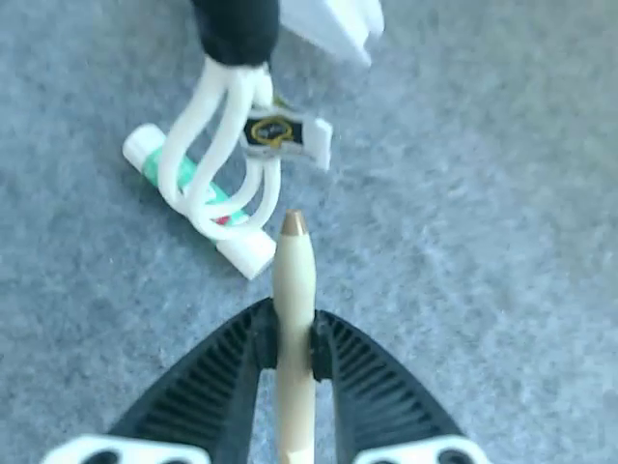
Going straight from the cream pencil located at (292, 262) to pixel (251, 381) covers 3 cm.
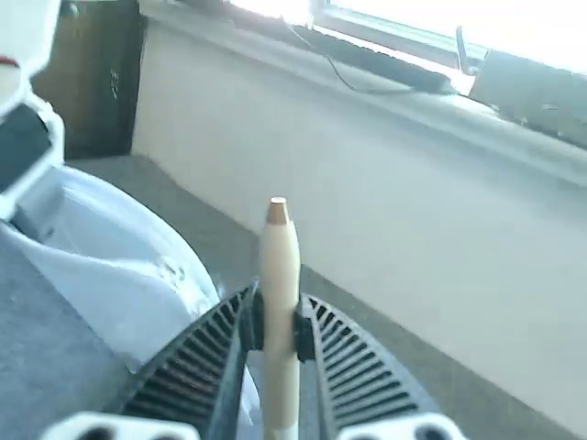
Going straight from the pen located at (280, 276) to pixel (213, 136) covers 58 cm.
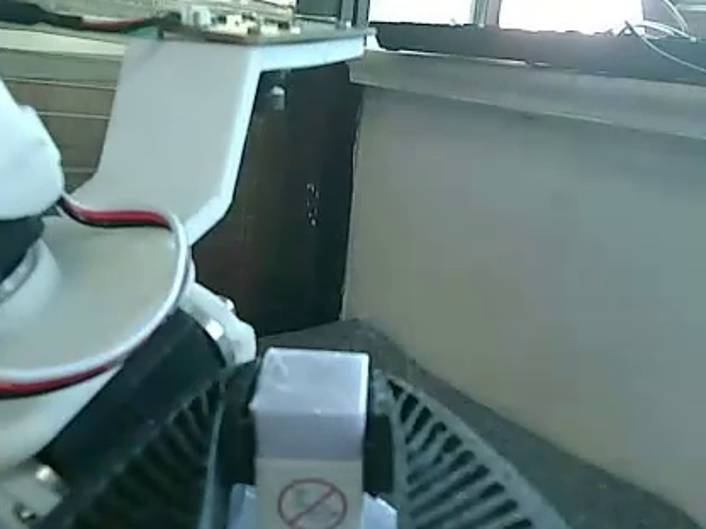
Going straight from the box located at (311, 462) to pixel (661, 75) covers 39 cm.
